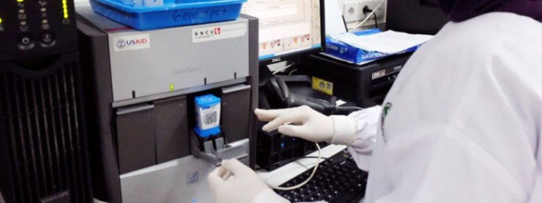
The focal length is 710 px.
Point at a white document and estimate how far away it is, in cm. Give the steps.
Position in the image: (383, 41)
Edges: (332, 36), (430, 38)
Size in the image = √((430 − 332)² + (38 − 36)²) = 98 px
True size ≈ 25.0 cm
Depth = focal length × true size / size in the image = 710 × 25.0 / 98 = 181.1 cm
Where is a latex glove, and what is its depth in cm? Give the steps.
Position in the image: (298, 123)
Edges: (254, 112), (333, 130)
Size in the image = √((333 − 254)² + (130 − 112)²) = 81 px
True size ≈ 15.6 cm
Depth = focal length × true size / size in the image = 710 × 15.6 / 81 = 136.7 cm
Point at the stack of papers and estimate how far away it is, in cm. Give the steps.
Position in the image: (371, 45)
Edges: (322, 53), (430, 38)
Size in the image = √((430 − 322)² + (53 − 38)²) = 109 px
True size ≈ 27.1 cm
Depth = focal length × true size / size in the image = 710 × 27.1 / 109 = 176.5 cm
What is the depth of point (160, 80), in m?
1.179
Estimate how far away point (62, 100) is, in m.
1.098
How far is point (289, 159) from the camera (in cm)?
148.9
